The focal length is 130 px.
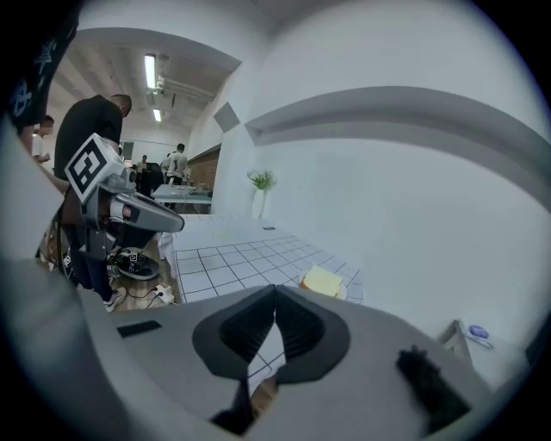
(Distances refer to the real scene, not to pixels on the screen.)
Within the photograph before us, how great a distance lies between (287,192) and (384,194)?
20.77 inches

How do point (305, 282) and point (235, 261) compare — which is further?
point (235, 261)

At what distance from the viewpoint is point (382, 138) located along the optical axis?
0.401 metres

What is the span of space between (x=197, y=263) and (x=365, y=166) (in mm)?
717

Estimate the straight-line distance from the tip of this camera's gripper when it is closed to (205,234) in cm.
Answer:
49.6

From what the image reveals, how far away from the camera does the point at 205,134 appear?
2123 mm

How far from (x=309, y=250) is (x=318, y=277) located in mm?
242

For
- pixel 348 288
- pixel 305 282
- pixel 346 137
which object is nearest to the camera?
pixel 305 282

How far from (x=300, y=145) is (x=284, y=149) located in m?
0.129

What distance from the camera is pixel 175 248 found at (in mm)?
358

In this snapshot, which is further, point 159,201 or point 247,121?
point 159,201

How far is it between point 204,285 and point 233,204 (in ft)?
2.922

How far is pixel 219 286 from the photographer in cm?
27.8

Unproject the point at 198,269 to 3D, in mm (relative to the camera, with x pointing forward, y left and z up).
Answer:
(310, 212, -135)

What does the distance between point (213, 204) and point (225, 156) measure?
49.3cm

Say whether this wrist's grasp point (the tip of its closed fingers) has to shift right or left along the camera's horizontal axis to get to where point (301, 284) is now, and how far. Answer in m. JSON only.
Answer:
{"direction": "right", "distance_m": 0.077}

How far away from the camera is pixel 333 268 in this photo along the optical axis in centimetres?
48.0

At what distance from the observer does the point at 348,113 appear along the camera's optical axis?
1.602 ft

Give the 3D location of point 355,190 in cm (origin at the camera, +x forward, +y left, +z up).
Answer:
(51.2, -34.5, 12.6)

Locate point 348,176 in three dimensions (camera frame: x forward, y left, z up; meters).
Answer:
(0.530, -0.326, 0.197)

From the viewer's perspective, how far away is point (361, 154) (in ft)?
1.568

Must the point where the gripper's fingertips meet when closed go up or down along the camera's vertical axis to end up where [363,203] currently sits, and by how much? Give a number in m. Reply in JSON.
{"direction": "up", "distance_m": 0.120}

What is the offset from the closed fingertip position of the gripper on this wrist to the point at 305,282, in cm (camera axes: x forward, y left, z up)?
(22.0, -8.4, -11.6)

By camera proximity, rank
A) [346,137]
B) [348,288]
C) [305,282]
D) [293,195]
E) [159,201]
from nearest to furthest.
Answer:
[305,282], [348,288], [346,137], [293,195], [159,201]

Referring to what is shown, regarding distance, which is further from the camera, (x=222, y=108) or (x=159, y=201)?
(x=159, y=201)

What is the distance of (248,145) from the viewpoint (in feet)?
3.267

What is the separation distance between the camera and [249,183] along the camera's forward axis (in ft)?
3.592
